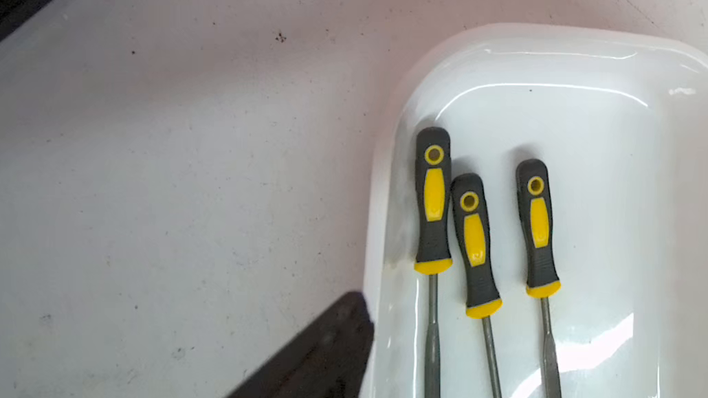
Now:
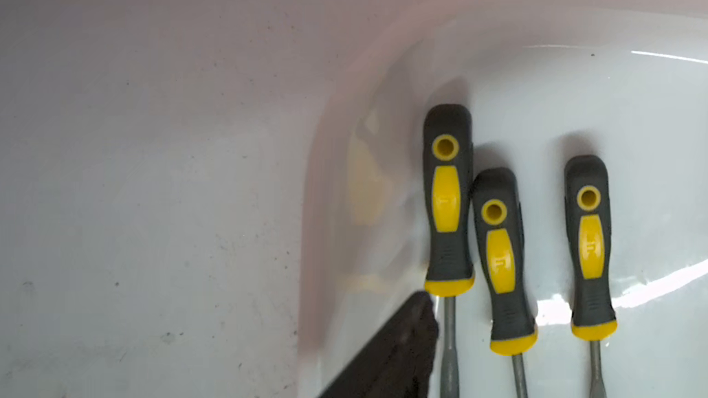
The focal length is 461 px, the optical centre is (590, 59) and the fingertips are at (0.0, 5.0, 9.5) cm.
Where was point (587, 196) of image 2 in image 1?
[534, 184]
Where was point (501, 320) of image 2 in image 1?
[475, 289]
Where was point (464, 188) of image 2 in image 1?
[446, 186]
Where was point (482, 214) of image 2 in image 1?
[460, 203]
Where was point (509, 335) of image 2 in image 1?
[481, 300]
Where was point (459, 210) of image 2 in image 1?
[443, 203]
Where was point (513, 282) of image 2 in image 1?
[483, 256]
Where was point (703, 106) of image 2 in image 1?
[606, 120]
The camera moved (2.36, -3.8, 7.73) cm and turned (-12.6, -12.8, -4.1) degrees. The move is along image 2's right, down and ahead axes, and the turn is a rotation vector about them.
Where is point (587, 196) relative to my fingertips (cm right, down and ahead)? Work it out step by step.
Match in image 1: (534, 184)
Lens distortion: small
With the camera's turn undone = (534, 184) rotated by (12.6, 12.8, 4.1) degrees = (633, 79)
Disparity in y = 79 - 196 = -117 px
Pixels from centre = 79 - 59 = 20 px
Depth = (focal length * move down - pixels from centre * move ahead) / disparity = (461 * (-3.8) - 20 * 7.73) / (-117) = (-1751.8 - 154.6) / (-117) = -1906.4 / (-117) = 16.3 cm
Right of the camera ~ -0.1 cm
Down from the camera ~ 4.5 cm
Offset = (right, down, depth) - fingertips = (-0.1, 4.5, 16.3) - (0.0, 5.0, 9.5) = (-0.1, -0.5, 6.8) cm
Would closing now pinch that exact spot? no
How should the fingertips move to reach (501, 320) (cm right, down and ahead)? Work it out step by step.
Match in image 1: (475, 289)
Lens distortion: small
With the camera's turn undone = (475, 289) rotated by (12.6, 12.8, 4.1) degrees = (574, 164)
Disparity in y = 164 - 320 = -156 px
Pixels from centre = 164 - 59 = 105 px
Depth = (focal length * move down - pixels from centre * move ahead) / disparity = (461 * (-3.8) - 105 * 7.73) / (-156) = (-1751.8 - 811.65) / (-156) = -2563.45 / (-156) = 16.4 cm
Right of the camera ~ -3.2 cm
Down from the camera ~ 8.7 cm
Offset = (right, down, depth) - fingertips = (-3.2, 8.7, 16.4) - (0.0, 5.0, 9.5) = (-3.2, 3.7, 6.9) cm
Would closing now pinch that exact spot? no
